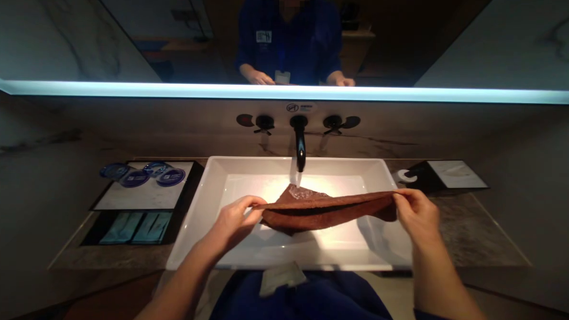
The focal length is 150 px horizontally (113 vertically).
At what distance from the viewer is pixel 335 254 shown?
0.41 meters

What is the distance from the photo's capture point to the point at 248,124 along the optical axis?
18.71 inches

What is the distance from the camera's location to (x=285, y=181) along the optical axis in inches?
24.19

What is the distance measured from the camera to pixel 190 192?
563mm

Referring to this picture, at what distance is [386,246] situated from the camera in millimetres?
442

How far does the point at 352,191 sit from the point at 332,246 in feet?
0.88

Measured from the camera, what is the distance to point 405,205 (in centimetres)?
29.3

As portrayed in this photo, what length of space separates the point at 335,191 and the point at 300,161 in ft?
1.10

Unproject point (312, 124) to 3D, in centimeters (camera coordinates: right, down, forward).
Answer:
(9.0, -15.1, 49.0)

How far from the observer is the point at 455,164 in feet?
1.80

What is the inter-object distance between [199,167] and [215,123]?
0.884 ft

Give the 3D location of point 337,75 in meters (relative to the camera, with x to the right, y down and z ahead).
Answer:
(0.240, -0.513, 0.709)

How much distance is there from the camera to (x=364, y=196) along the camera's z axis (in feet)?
1.00

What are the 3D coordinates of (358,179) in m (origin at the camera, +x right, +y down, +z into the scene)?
(0.291, 0.102, 0.592)

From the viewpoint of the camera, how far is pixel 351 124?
1.562 feet
